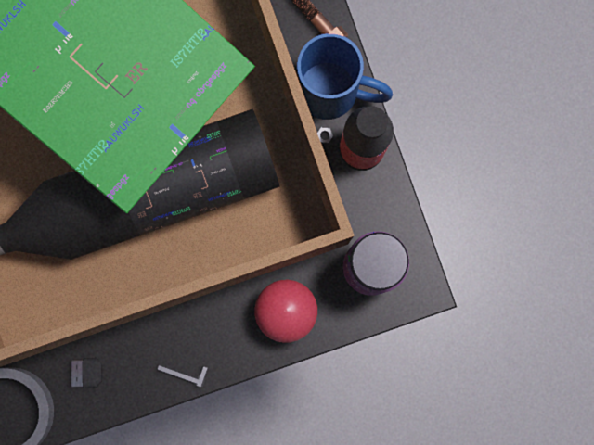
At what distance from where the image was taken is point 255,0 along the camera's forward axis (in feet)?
3.57

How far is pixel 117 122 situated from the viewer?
39.06 inches

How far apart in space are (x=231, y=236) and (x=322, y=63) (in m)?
0.22

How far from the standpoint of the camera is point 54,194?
1060 mm

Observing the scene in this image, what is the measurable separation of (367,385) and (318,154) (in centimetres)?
109.6

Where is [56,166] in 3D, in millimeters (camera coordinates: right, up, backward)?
(-266, 62, -1147)

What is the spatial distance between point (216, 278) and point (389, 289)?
17.2cm

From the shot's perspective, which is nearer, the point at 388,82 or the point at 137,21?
the point at 137,21

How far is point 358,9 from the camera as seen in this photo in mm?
2119

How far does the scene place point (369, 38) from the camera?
6.932ft

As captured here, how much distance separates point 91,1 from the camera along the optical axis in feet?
3.22

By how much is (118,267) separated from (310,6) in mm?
357

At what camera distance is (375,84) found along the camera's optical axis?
3.476 feet

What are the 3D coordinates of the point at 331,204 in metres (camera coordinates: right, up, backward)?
(0.034, 0.018, -1.025)

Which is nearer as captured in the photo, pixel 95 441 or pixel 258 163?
pixel 258 163

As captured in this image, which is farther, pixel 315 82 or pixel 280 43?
pixel 315 82

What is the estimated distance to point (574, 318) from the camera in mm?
2060
